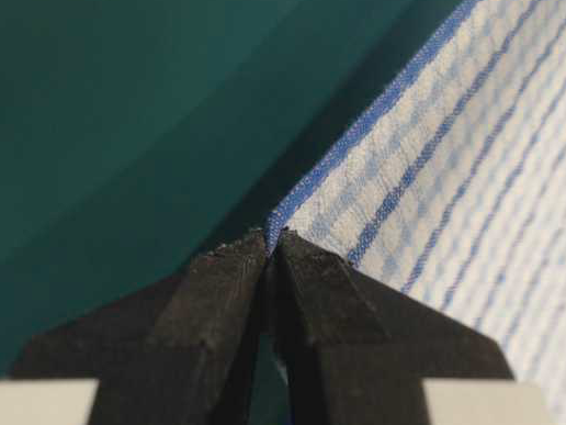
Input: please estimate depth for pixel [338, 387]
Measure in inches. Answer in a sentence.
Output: The range from the camera to pixel [338, 387] is 3.0 in.
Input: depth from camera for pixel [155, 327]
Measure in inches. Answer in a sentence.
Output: Pixel [155, 327] has a depth from the camera of 3.7 in.
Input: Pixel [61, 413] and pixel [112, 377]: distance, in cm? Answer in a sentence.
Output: A straight line from pixel [61, 413] to pixel [112, 377] would be 0.8 cm long.
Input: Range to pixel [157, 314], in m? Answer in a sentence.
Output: Pixel [157, 314] lies at roughly 0.099 m from the camera.
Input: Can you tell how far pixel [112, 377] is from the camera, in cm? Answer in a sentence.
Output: The camera is separated from pixel [112, 377] by 7.8 cm.
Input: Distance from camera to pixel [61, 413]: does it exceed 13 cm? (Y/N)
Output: N
